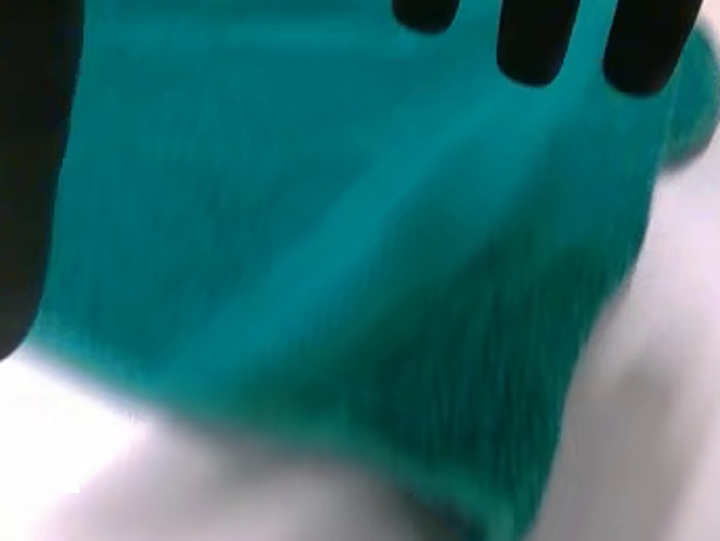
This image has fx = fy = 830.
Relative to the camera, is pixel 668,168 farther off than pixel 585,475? yes
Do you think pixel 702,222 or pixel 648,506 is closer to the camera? It looks like pixel 648,506 is nearer.
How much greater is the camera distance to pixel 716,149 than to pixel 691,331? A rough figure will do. By about 0.10 metres.
